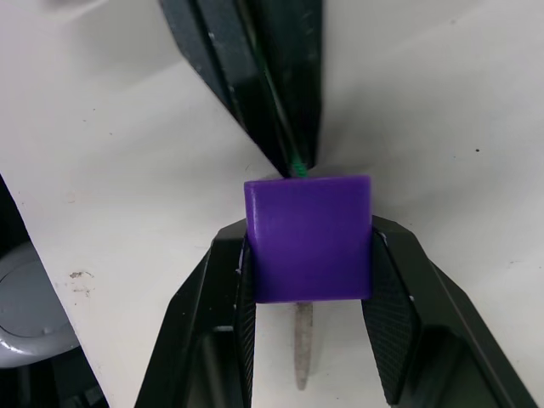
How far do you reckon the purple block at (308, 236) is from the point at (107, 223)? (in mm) 67 millimeters
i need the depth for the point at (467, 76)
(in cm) 9.4 centimeters
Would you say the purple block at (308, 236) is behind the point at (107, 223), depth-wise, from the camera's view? nope
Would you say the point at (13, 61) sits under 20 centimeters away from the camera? yep
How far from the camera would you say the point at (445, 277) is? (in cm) 6.6 centimeters
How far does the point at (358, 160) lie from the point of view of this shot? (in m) 0.096 meters
